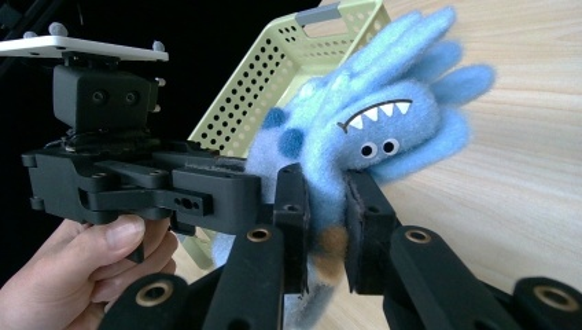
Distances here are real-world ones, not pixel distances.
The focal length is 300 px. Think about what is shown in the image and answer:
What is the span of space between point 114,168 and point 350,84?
0.109 m

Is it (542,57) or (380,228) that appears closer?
(380,228)

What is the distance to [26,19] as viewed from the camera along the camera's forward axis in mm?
700

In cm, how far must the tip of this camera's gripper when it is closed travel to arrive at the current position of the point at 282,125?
2.6

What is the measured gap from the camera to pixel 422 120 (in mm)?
85

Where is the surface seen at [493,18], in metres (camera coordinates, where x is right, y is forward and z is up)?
(0.195, 0.285, 0.141)

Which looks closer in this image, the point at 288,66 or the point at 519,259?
the point at 519,259

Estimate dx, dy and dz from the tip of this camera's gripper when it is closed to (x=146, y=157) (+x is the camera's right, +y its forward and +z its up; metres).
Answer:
(-0.094, 0.063, 0.011)

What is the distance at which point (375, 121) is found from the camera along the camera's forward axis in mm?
85

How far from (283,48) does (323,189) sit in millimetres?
405

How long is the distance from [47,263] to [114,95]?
0.096 m

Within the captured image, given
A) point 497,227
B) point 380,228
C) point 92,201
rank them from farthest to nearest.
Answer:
point 497,227 → point 92,201 → point 380,228

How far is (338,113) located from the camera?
0.294ft

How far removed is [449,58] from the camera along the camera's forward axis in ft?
0.305

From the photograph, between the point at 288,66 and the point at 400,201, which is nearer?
the point at 400,201

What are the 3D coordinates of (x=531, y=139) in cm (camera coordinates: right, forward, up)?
(17.2, 21.1, 1.8)

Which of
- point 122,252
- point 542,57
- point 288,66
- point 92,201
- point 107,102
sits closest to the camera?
point 92,201

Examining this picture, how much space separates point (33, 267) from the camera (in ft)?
0.488

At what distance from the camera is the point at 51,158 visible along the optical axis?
13.6cm

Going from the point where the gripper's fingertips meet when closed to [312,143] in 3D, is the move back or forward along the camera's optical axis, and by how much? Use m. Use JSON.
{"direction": "back", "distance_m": 0.020}

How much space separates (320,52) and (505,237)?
1.028ft

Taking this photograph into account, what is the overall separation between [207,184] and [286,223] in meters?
0.062

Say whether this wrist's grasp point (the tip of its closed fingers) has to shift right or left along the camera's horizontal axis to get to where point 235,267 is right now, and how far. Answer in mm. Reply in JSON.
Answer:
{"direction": "left", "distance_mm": 19}

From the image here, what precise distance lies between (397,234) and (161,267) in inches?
6.83

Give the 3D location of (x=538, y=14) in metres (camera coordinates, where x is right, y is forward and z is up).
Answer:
(0.214, 0.256, 0.130)

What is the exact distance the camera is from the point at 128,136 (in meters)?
0.184

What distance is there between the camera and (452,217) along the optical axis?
0.219 meters
